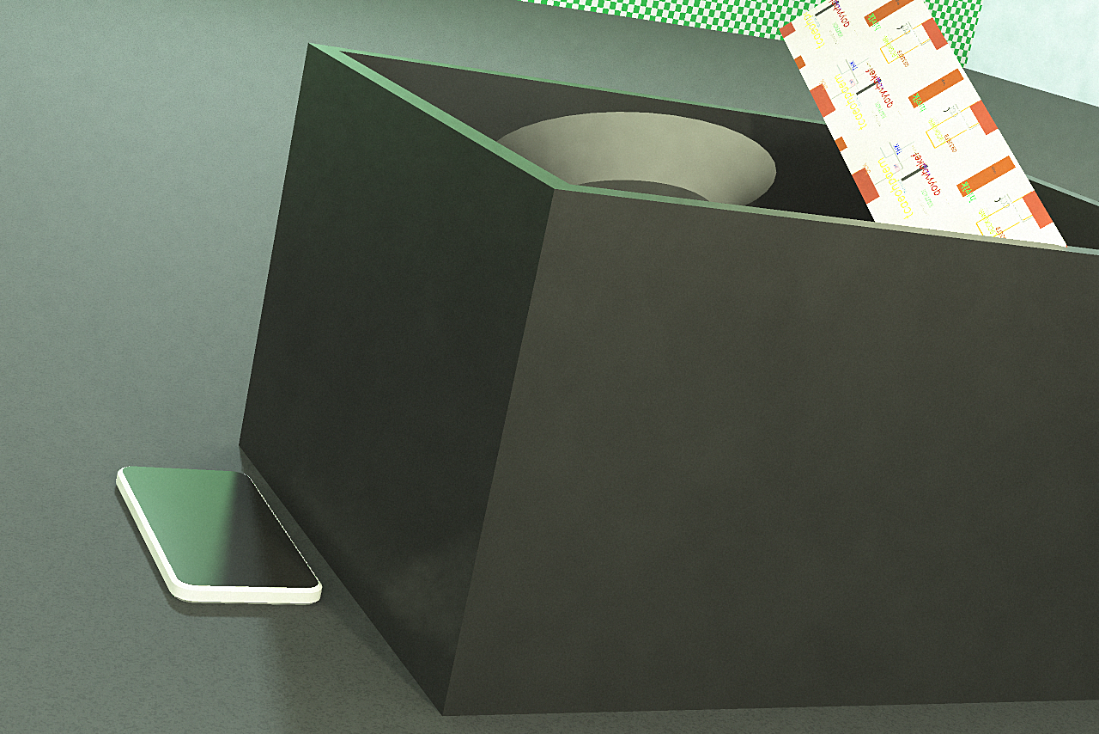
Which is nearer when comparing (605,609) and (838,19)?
(605,609)

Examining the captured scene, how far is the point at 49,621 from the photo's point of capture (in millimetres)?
758

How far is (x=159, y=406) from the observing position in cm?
103.7

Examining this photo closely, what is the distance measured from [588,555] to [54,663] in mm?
215

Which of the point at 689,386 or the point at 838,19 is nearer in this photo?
the point at 689,386

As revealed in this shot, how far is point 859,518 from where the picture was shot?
80.9cm

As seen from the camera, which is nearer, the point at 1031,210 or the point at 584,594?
the point at 584,594

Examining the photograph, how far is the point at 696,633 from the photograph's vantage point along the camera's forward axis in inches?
31.17

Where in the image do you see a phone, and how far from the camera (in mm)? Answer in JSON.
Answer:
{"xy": [216, 537], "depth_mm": 856}

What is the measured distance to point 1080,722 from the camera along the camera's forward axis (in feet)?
2.891

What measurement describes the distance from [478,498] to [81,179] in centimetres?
90.4

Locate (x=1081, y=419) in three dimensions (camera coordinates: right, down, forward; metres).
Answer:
(0.242, 0.024, 0.845)

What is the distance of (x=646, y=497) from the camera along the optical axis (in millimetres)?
757

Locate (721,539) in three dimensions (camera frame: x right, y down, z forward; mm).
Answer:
(72, 72, 780)

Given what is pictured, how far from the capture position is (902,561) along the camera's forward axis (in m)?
0.828

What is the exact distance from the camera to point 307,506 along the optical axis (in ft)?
2.964

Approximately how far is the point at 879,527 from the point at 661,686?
0.392 feet

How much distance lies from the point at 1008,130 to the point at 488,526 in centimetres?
306.9
